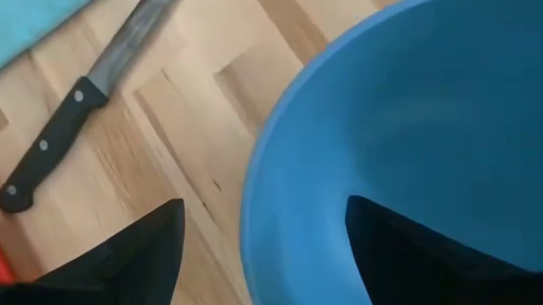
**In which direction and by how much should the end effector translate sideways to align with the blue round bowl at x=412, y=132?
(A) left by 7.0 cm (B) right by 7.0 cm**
B

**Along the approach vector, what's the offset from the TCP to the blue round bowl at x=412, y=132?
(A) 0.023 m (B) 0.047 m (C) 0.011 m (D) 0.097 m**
B

